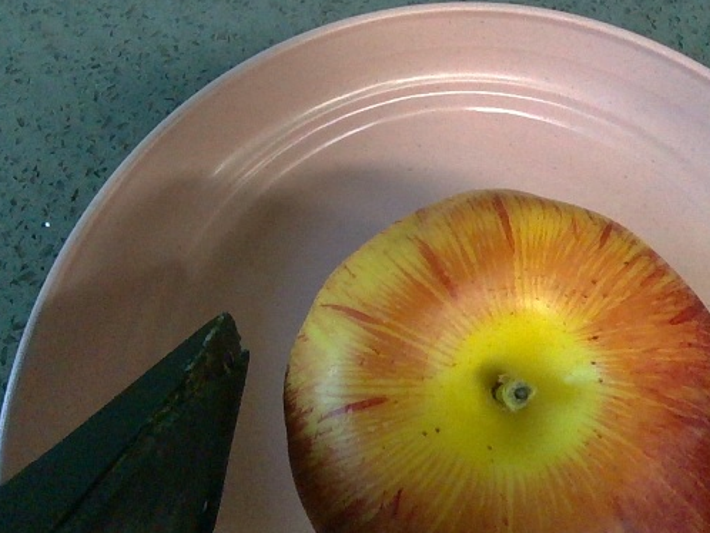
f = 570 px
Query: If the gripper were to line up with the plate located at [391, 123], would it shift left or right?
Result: left
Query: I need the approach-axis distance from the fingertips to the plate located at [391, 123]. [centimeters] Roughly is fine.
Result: 7 centimeters
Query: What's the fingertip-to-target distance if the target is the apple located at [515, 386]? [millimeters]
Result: 27 millimeters
